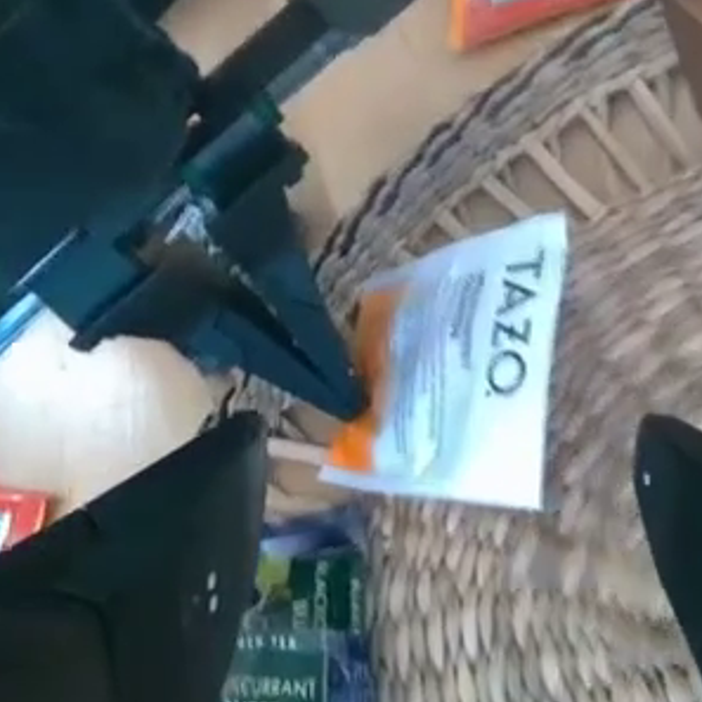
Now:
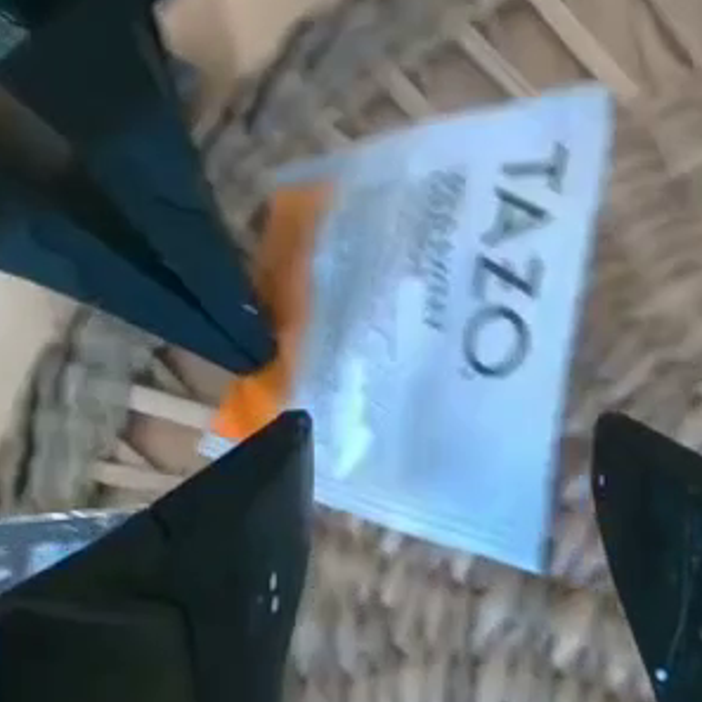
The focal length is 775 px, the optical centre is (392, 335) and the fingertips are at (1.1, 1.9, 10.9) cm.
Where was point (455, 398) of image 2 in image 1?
[482, 410]
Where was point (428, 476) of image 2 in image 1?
[467, 468]
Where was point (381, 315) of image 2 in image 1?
[436, 365]
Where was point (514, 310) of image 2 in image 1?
[516, 352]
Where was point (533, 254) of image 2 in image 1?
[526, 317]
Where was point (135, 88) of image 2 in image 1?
[281, 234]
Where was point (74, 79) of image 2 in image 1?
[247, 231]
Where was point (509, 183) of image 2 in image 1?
[511, 275]
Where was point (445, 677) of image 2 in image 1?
[491, 610]
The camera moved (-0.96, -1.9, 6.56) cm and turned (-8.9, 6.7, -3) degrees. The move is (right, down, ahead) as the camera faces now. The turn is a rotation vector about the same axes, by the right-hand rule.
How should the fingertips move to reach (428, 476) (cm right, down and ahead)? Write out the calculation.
In image 1: (467, 468)
Lens distortion: small
Corrected for the turn = (467, 468) rotated by (8.9, -6.7, 3) degrees = (372, 347)
Shift in y = 347 - 476 = -129 px
Pixels from centre = 347 - 335 = 12 px
Depth = (focal length · move down - pixels from centre · move ahead) / shift = (775 · (-1.9) - 12 · 6.56) / (-129) = (-1472.5 - 78.72) / (-129) = -1551.22 / (-129) = 12.0 cm
Right of the camera = (x - centre x) · depth / focal length = (428 - 392) · 12.0 / 775 = 0.6 cm
Down from the camera = (y - centre y) · depth / focal length = (476 - 335) · 12.0 / 775 = 2.2 cm
From the fingertips = (right, down, depth) - fingertips = (0.6, 2.2, 12.0) - (1.1, 1.9, 10.9) = (-0.5, 0.3, 1.1) cm
Between the fingers? maybe
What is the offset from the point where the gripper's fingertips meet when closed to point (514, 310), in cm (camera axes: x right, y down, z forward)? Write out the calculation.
In image 1: (516, 352)
Lens distortion: small
Corrected for the turn = (516, 352) rotated by (8.9, -6.7, 3) degrees = (427, 236)
Shift in x = 427 - 514 = -87 px
Pixels from centre = 427 - 392 = 35 px
Depth = (focal length · move right - pixels from centre · move ahead) / shift = (775 · (-0.96) - 35 · 6.56) / (-87) = (-744 - 229.6) / (-87) = -973.6 / (-87) = 11.2 cm
Right of the camera = (x - centre x) · depth / focal length = (514 - 392) · 11.2 / 775 = 1.8 cm
Down from the camera = (y - centre y) · depth / focal length = (310 - 335) · 11.2 / 775 = -0.4 cm
From the fingertips = (right, down, depth) - fingertips = (1.8, -0.4, 11.2) - (1.1, 1.9, 10.9) = (0.7, -2.3, 0.3) cm
Between the fingers? no
